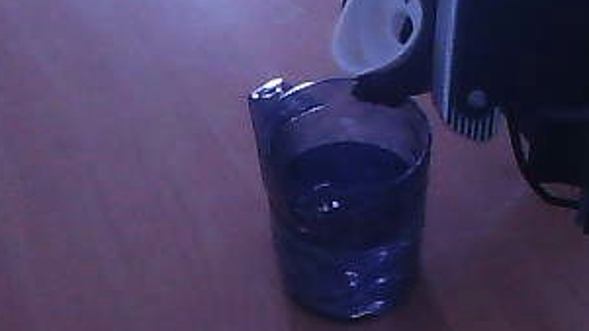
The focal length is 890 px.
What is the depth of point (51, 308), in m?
0.451
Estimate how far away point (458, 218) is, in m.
0.500
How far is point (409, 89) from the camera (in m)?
0.376
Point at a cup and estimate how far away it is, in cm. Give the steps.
Location: (345, 159)
Opposite edges: (339, 79), (339, 320)
Span in the image = 320 - 79 = 241 px
True span ≈ 11.9 cm
Depth = focal length · true span / span in the image = 890 · 11.9 / 241 = 43.9 cm
